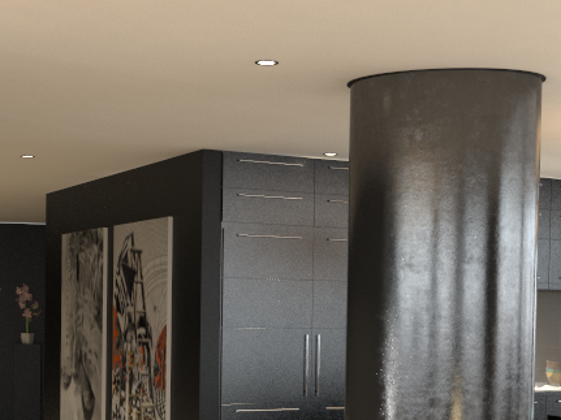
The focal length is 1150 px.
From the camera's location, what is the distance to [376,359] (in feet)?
17.1

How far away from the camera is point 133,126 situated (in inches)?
275

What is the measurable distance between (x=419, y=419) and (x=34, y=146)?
3.86 m

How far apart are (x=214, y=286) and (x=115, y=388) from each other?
180 centimetres

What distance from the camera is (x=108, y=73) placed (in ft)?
17.8

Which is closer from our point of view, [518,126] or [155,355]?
[518,126]

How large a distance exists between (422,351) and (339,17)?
1.60m

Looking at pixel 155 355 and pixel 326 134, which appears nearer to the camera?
pixel 326 134

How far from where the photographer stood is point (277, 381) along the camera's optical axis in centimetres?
797

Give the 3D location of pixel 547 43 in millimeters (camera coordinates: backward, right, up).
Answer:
(-4704, 1062, 655)

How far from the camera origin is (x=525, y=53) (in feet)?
16.1

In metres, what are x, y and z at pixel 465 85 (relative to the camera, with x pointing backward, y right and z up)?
(-5.19, 0.81, 0.54)

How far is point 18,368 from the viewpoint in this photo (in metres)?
14.9

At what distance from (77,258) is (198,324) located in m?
2.64

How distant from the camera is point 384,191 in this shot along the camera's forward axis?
17.3 ft

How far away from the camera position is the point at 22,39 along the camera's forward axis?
476 cm

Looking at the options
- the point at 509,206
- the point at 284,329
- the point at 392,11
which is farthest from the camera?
the point at 284,329

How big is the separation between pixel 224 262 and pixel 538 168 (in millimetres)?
3034

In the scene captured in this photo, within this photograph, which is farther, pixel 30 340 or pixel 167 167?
pixel 30 340

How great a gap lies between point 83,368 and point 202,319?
96.6 inches

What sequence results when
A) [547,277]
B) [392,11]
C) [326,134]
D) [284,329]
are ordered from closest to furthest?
[392,11] → [326,134] → [284,329] → [547,277]

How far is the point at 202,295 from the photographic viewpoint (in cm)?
777

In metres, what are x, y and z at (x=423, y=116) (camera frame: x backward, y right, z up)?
(-5.22, 0.64, 0.41)
